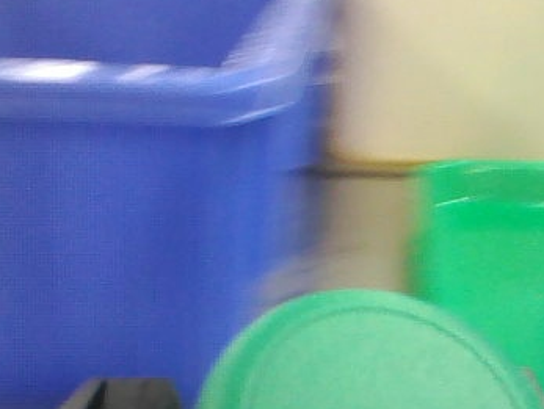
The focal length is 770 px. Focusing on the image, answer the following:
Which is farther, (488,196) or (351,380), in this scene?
(488,196)

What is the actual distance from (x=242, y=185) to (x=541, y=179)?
1.197ft

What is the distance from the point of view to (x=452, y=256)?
1.719ft

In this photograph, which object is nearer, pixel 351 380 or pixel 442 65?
pixel 351 380

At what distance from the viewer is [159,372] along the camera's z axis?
35.3 cm

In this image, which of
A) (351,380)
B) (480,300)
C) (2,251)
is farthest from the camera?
(480,300)

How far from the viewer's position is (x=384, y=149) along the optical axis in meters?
0.693

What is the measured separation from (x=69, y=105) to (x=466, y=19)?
0.413m

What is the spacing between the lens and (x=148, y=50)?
2.511 feet

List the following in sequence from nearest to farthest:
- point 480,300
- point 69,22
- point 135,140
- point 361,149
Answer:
point 135,140, point 480,300, point 361,149, point 69,22

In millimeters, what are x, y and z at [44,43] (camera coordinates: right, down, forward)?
(-223, -158, 781)

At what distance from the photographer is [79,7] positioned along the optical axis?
763 mm

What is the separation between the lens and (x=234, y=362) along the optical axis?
0.086 metres

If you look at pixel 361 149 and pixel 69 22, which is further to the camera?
pixel 69 22

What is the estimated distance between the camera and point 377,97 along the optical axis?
67.4cm

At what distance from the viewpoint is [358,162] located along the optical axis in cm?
69.1

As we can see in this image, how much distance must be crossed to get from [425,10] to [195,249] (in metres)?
0.383

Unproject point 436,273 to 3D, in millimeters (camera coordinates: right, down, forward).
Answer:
(106, 44, 493)

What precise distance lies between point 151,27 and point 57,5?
0.309 ft

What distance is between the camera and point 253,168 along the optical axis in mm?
325

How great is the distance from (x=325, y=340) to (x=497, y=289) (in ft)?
1.383

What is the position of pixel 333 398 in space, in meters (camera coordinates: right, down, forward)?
(0.006, 0.021, 0.081)

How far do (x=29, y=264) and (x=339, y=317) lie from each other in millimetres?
283
